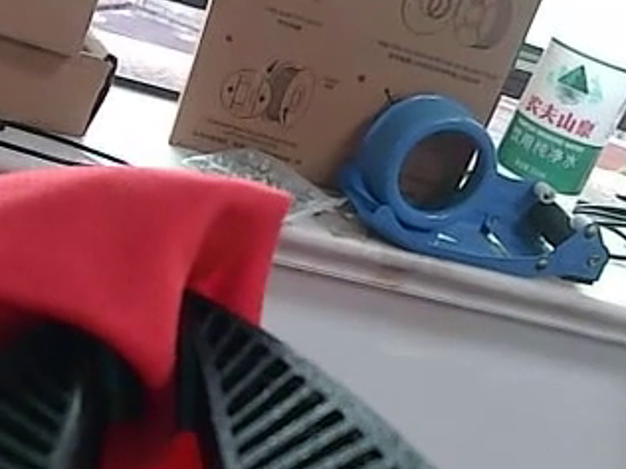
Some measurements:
The spot at (415, 109) to the spot at (369, 200), how far? Report lengths in centimeters. Reply in plain English. 5.9 centimetres
Compute the depth of the spot at (541, 258) in camera coordinates. Report lengths in centimeters. Reply in plain English. It's roughly 56.6 centimetres from the lens.
The spot at (415, 109) — depth? Report lengths in centimeters. Reply in plain English. 51.8 centimetres, roughly.
